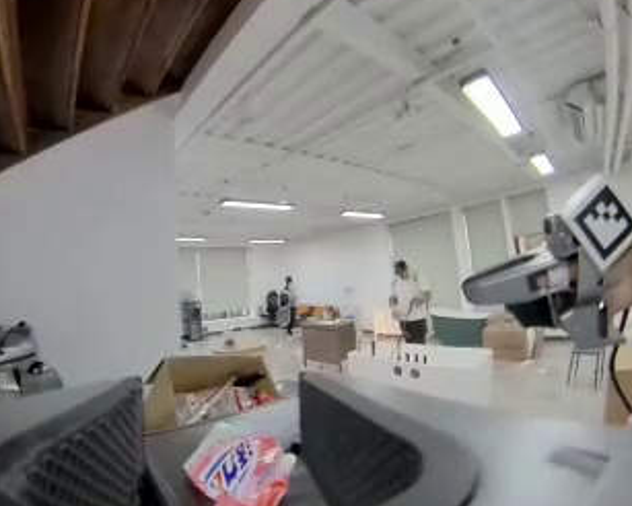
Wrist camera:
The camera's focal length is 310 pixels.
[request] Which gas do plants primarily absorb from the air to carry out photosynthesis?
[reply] Plants primarily absorb carbon dioxide from the air for photosynthesis.
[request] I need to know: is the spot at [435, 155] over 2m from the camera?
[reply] Yes.
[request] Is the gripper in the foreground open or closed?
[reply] The gripper is open.
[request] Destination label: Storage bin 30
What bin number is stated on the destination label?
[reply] Bin 30
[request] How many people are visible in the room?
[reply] Two people
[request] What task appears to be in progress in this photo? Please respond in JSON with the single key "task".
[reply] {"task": "handling red and white plastic packets near a cardboard box"}
